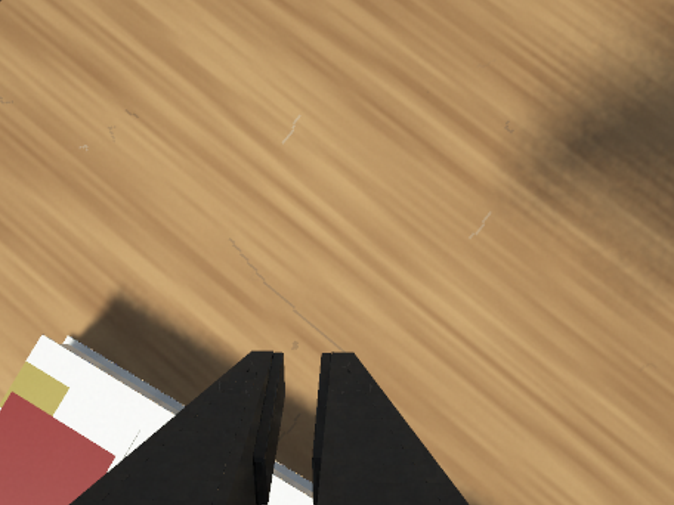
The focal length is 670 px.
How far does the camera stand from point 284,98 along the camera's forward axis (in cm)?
21.1

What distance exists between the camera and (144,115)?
0.21 metres

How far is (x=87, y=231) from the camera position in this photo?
8.29 inches

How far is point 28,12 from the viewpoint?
0.22 metres

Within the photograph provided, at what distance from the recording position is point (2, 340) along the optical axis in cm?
20.8

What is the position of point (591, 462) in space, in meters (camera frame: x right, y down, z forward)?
(0.073, 0.060, 0.185)

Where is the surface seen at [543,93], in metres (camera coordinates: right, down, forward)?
(0.063, -0.049, 0.202)

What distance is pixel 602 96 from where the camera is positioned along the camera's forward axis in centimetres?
20.1

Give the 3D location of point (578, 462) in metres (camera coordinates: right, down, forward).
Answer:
(0.069, 0.060, 0.186)

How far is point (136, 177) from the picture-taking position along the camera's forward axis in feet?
0.69

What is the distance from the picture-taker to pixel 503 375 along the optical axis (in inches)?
7.54

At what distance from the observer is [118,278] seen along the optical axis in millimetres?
207

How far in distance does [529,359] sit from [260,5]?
0.14 metres
